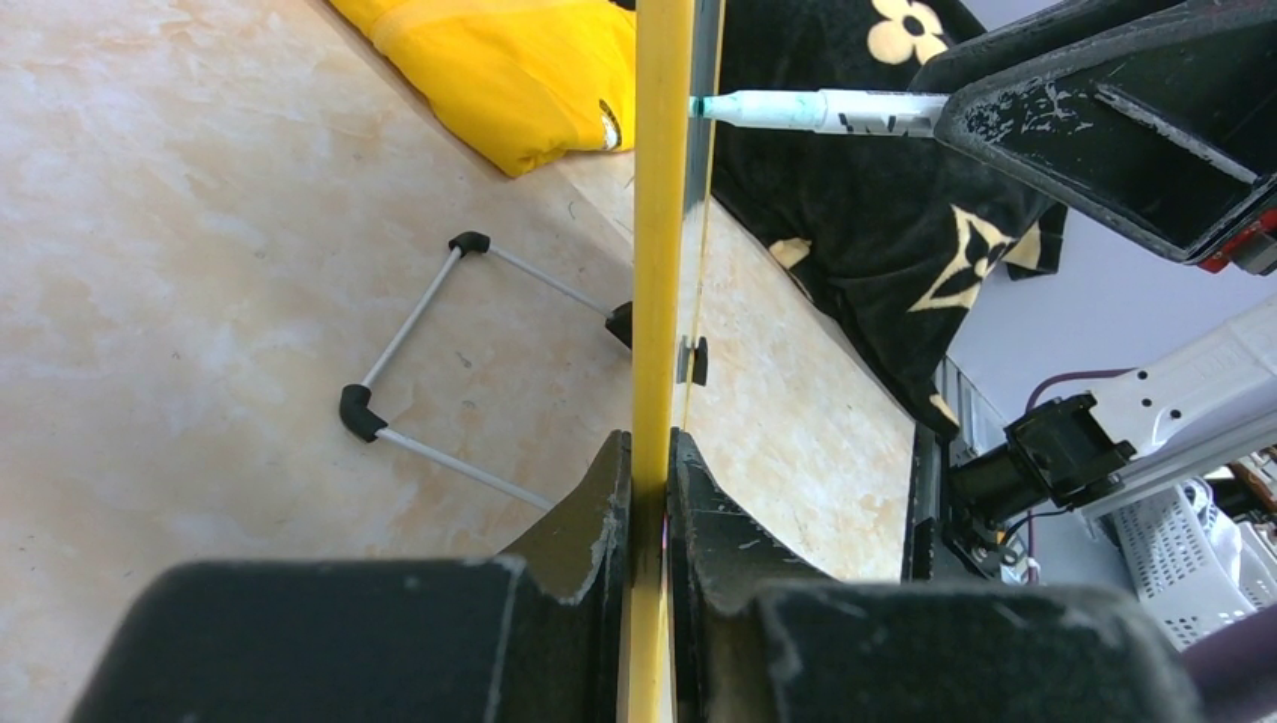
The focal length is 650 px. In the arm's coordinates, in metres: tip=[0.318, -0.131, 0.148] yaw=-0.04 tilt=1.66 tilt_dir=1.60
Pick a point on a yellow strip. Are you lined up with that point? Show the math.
Yellow strip: at (640, 595)
Spot straight below the gripper: (419, 650)
Offset right in the image ≈ -0.005 m (measured parallel to the ground, though from here the point appears right of the landing spot)
Offset up in the image ≈ -0.040 m (measured parallel to the ground, though from here the point appears above the landing spot)
Image right, in the arm's axes = (cos(yaw), sin(yaw)) = (cos(-0.04), sin(-0.04)) = (0.999, -0.040)
Image up, in the arm's axes = (-sin(yaw), cos(yaw)) = (0.040, 0.999)
Move = offset right * image right + offset up * image up = -0.005 * (0.999, -0.040) + (-0.040) * (0.040, 0.999) = (-0.007, -0.040) m
New position = tip + move = (0.318, -0.131) + (-0.007, -0.040) = (0.311, -0.171) m
Length of the move = sqrt((-0.007)^2 + (-0.040)^2) = 0.041 m
Lined up (within 0.02 m)? 0.041 >= 0.02, so no
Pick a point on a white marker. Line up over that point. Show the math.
White marker: at (827, 112)
Spot straight below the gripper: (419, 650)
Offset right in the image ≈ 0.003 m
Offset up in the image ≈ 0.057 m
Image right, in the arm's axes = (cos(yaw), sin(yaw)) = (cos(-0.04), sin(-0.04)) = (0.999, -0.040)
Image up, in the arm's axes = (-sin(yaw), cos(yaw)) = (0.040, 0.999)
Move = offset right * image right + offset up * image up = 0.003 * (0.999, -0.040) + 0.057 * (0.040, 0.999) = (0.005, 0.057) m
New position = tip + move = (0.318, -0.131) + (0.005, 0.057) = (0.323, -0.074) m
Length of the move = sqrt(0.005^2 + 0.057^2) = 0.057 m
Lined up before the move (within 0.02 m)? 0.057 >= 0.02, so no
